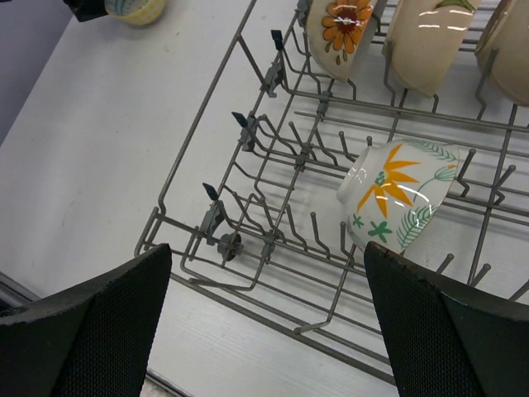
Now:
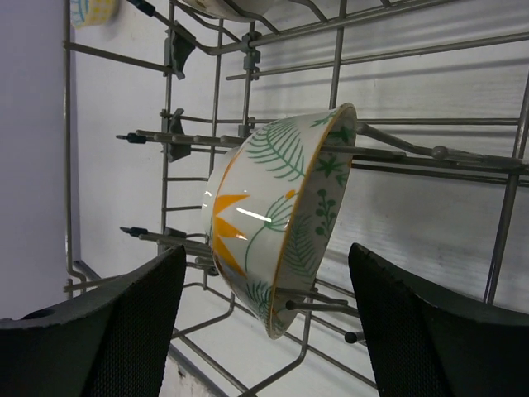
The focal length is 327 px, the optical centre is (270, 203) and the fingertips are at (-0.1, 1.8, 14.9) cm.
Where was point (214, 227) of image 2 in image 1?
[387, 177]
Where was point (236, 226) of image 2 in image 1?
[411, 176]
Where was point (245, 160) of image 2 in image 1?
[412, 148]
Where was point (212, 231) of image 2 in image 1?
[383, 179]
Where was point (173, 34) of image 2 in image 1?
[280, 66]
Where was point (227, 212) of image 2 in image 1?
[402, 169]
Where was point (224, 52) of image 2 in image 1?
[299, 95]
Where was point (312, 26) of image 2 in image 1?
[381, 106]
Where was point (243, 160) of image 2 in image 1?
[409, 148]
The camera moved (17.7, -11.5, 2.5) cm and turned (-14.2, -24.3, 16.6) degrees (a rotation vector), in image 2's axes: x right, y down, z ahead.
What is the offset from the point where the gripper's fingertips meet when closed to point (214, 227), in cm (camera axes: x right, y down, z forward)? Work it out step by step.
In image 1: (387, 177)
Lens distortion: small
Without the rotation = (387, 177) rotated by (14.2, 24.3, -16.6) degrees = (569, -3)
Parallax in x = 569 - 214 = 355 px
Pixels from centre = 569 - 270 = 299 px
Depth = (focal length * move right - pixels from centre * move ahead) / parallax = (327 * 17.7 - 299 * 2.5) / 355 = (5787.9 - 747.5) / 355 = 5040.4 / 355 = 14.2 cm
Right of the camera = (x - centre x) * depth / focal length = (214 - 270) * 14.2 / 327 = -2.4 cm
Down from the camera = (y - centre y) * depth / focal length = (227 - 203) * 14.2 / 327 = 1.0 cm
Offset = (right, down, depth) - fingertips = (-2.4, 1.0, 14.2) - (-0.1, 1.8, 14.9) = (-2.3, -0.8, -0.7) cm
Would closing now pinch that exact spot? maybe
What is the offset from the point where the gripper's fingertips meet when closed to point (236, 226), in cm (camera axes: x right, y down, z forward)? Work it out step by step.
In image 1: (411, 176)
Lens distortion: small
Without the rotation = (411, 176) rotated by (14.2, 24.3, -16.6) degrees = (614, -22)
Parallax in x = 614 - 236 = 378 px
Pixels from centre = 614 - 270 = 344 px
Depth = (focal length * move right - pixels from centre * move ahead) / parallax = (327 * 17.7 - 344 * 2.5) / 378 = (5787.9 - 860) / 378 = 4927.9 / 378 = 13.0 cm
Right of the camera = (x - centre x) * depth / focal length = (236 - 270) * 13.0 / 327 = -1.4 cm
Down from the camera = (y - centre y) * depth / focal length = (226 - 203) * 13.0 / 327 = 0.9 cm
Offset = (right, down, depth) - fingertips = (-1.4, 0.9, 13.0) - (-0.1, 1.8, 14.9) = (-1.3, -0.9, -1.9) cm
Would closing now pinch that exact spot? no
